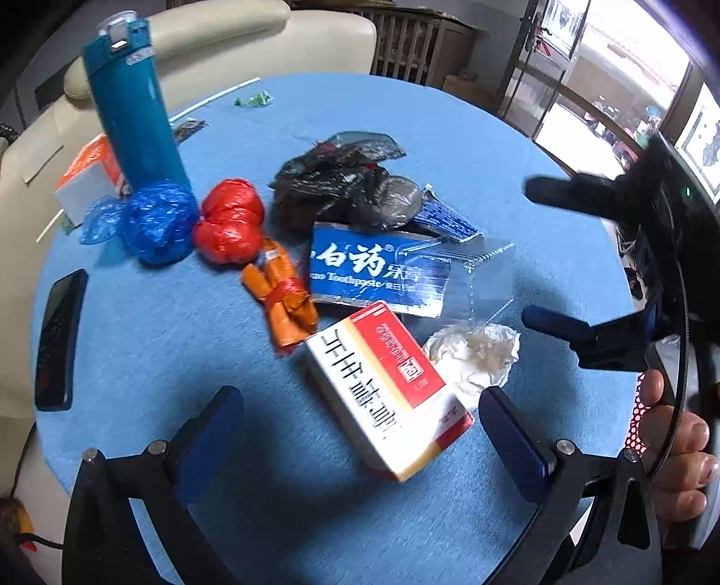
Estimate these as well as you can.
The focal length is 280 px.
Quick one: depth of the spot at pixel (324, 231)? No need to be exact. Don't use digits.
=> sixteen centimetres
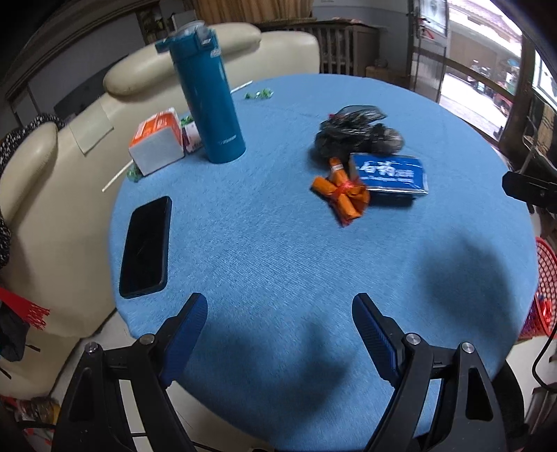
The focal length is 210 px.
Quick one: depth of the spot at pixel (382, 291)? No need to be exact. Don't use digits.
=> eighteen centimetres
